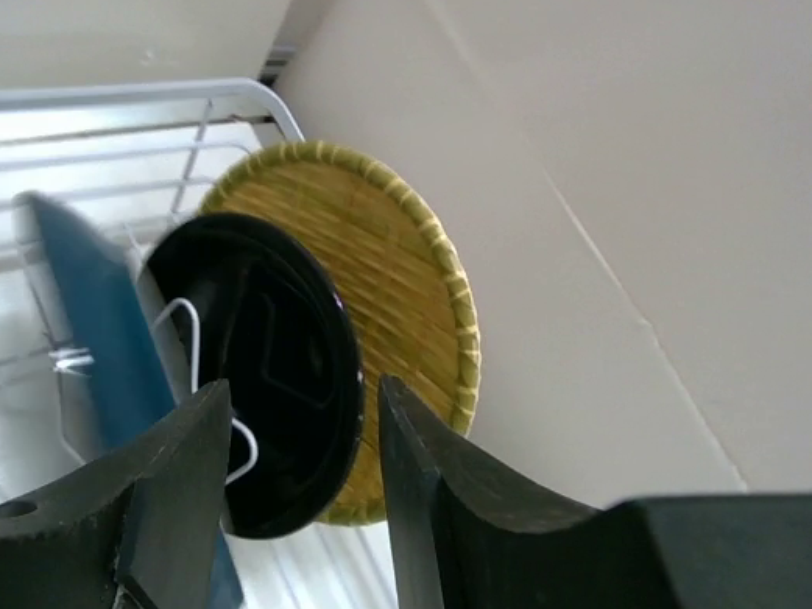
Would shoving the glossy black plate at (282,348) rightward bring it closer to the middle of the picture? yes
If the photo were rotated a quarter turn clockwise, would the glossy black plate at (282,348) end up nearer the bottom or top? top
